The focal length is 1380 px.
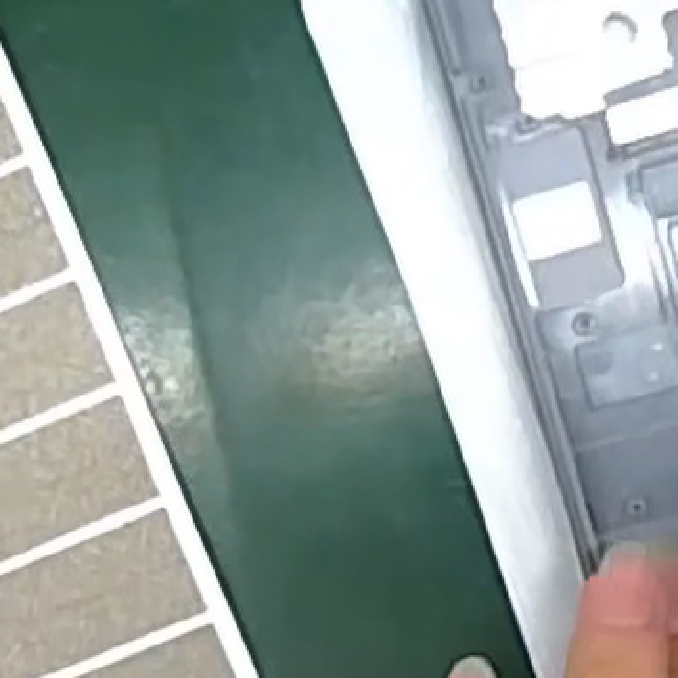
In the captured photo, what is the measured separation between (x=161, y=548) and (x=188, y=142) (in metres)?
0.071

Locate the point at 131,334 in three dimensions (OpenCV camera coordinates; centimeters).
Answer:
(-3.7, -0.1, 24.5)

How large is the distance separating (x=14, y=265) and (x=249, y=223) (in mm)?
43

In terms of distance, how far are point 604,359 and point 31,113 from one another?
10.9 cm

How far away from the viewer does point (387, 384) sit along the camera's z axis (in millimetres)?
238

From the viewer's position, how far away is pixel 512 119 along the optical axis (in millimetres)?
236

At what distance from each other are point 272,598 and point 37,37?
107mm

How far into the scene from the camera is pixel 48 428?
24.5 cm

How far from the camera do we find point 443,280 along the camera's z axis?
237 mm

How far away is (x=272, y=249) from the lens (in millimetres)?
242

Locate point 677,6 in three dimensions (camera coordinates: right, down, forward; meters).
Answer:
(0.056, -0.055, 0.235)

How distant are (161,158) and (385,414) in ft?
0.197

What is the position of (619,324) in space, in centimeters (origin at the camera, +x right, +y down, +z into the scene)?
(4.7, -0.2, 23.4)

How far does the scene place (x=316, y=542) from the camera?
23.9 centimetres

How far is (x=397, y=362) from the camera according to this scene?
237 millimetres

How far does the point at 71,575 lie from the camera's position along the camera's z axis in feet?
0.792

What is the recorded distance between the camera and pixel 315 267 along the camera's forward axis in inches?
9.46
